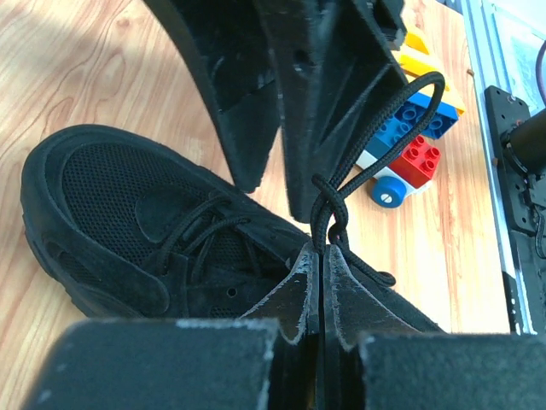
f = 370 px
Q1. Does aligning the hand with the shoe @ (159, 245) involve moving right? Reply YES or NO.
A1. NO.

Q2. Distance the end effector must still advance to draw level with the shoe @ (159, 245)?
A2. 8 millimetres.

